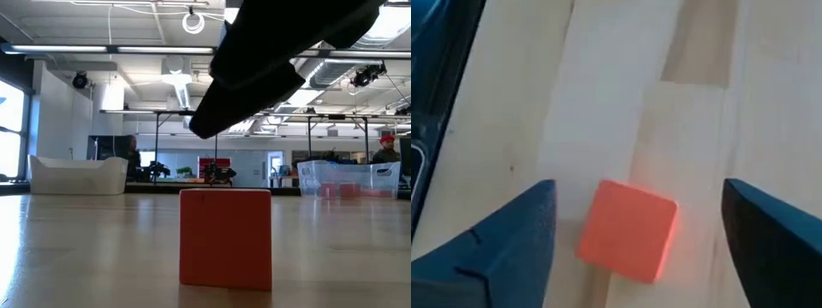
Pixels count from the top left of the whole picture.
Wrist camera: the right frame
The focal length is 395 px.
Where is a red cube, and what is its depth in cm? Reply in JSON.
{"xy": [629, 229], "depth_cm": 13.6}
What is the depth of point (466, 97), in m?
0.197
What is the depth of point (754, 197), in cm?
9.1
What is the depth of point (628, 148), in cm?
17.5
